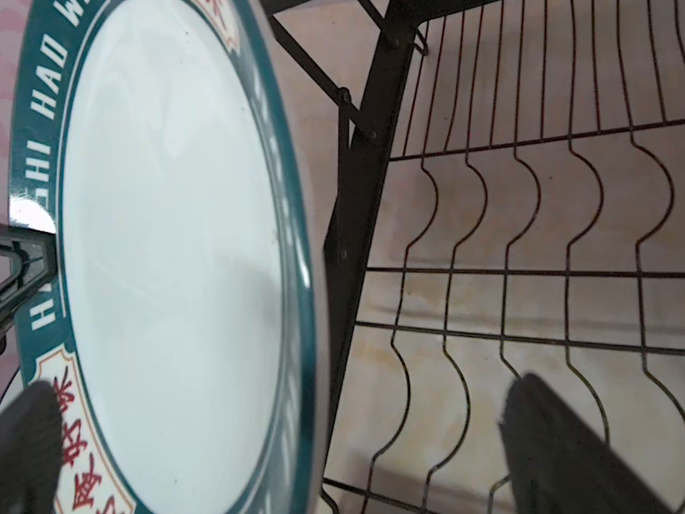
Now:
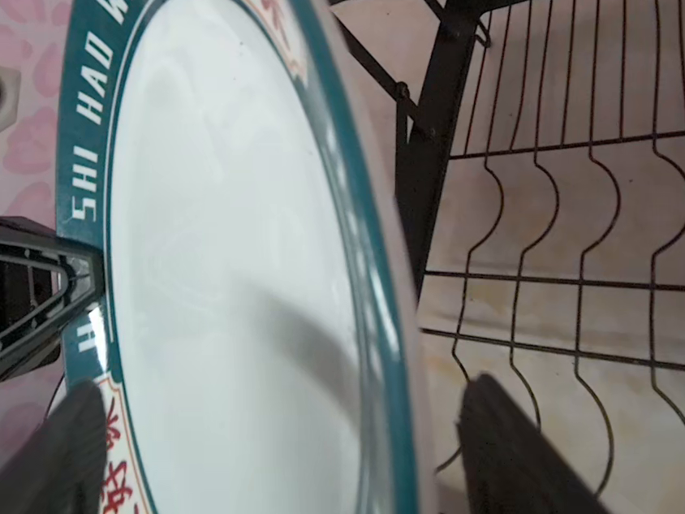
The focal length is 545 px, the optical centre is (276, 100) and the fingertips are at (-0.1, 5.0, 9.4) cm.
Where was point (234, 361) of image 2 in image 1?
[176, 343]
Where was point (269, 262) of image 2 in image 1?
[206, 248]
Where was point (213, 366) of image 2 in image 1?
[157, 350]
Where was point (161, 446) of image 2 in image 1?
[114, 403]
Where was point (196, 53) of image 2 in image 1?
[147, 53]
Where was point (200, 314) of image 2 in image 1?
[144, 295]
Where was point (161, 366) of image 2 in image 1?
[108, 340]
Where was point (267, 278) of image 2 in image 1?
[205, 262]
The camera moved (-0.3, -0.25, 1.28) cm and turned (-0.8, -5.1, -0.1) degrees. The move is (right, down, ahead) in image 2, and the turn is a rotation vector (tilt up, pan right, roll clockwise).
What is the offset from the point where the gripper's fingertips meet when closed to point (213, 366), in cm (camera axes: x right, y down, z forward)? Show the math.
Same point in image 1: (157, 350)
Lens distortion: small
Corrected for the turn = (157, 350) rotated by (0.8, 5.1, 0.1) degrees = (207, 337)
Shift in y = 337 − 366 = -29 px
Pixels from centre = 337 − 100 = 237 px
Depth = (focal length × move down − pixels from centre × move ahead) ÷ shift = (545 × (-0.25) − 237 × 1.28) ÷ (-29) = (-136.25 − 303.36) ÷ (-29) = -439.61 ÷ (-29) = 15.2 cm
Right of the camera ≈ -1.7 cm
Down from the camera ≈ 6.9 cm
From the fingertips = (right, down, depth) − fingertips = (-1.7, 6.9, 15.2) − (-0.1, 5.0, 9.4) = (-1.6, 1.9, 5.8) cm
Between the fingers? no
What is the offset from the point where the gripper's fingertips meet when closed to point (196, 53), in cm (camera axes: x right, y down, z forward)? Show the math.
Same point in image 1: (147, 53)
Lens distortion: small
Corrected for the turn = (147, 53) rotated by (0.8, 5.1, 0.1) degrees = (197, 46)
Shift in y = 46 − 53 = -7 px, too small to triangulate
Depth by eye ≈ 14.3 cm
Right of the camera = (x − centre x) × depth ÷ focal length = (196 − 276) × 14.3 ÷ 545 = -2.1 cm
Down from the camera = (y − centre y) × depth ÷ focal length = (53 − 100) × 14.3 ÷ 545 = -1.2 cm
From the fingertips = (right, down, depth) − fingertips = (-2.1, -1.2, 14.3) − (-0.1, 5.0, 9.4) = (-2.0, -6.2, 4.9) cm
Between the fingers? no
